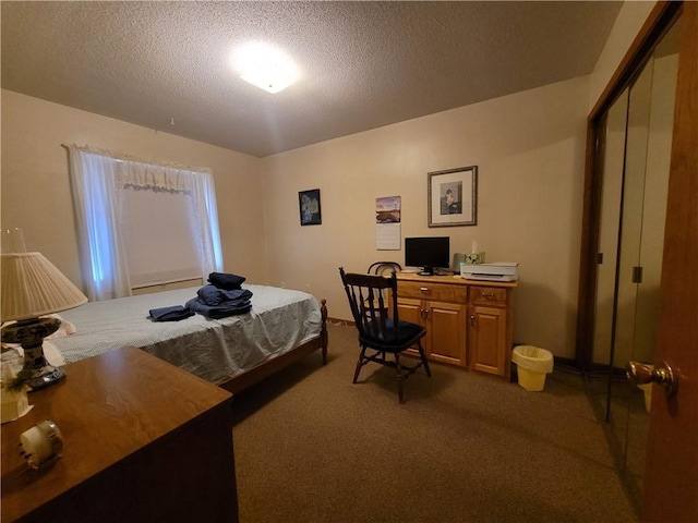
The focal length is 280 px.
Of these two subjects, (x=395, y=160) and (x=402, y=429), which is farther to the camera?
(x=395, y=160)

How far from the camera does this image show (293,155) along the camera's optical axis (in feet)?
13.3

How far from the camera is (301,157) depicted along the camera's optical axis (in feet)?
13.0

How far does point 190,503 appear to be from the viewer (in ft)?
2.49

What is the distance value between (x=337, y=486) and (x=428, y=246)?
212 centimetres

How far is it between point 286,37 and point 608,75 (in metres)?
2.16

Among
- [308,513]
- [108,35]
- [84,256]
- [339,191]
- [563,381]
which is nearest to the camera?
[308,513]

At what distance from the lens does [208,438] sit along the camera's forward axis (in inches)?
31.2

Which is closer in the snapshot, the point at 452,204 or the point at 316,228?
the point at 452,204

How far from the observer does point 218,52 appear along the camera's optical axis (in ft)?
6.23

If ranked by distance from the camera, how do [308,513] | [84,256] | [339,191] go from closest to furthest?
[308,513] → [84,256] → [339,191]

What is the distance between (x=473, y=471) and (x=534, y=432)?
55 centimetres

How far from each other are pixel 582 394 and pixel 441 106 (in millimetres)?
2757

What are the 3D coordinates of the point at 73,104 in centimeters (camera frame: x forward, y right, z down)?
(254, -251, -143)

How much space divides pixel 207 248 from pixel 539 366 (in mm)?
3746

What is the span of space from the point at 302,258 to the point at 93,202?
238 cm

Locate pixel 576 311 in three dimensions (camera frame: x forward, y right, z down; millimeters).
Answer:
(2451, 1997, 436)

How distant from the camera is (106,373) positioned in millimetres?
1050

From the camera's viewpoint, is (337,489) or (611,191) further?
(611,191)

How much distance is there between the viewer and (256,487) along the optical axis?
4.57 feet

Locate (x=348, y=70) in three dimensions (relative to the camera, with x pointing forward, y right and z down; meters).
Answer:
(2.17, 0.00, -1.49)

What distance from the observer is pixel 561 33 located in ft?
5.93

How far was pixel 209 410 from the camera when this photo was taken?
786mm
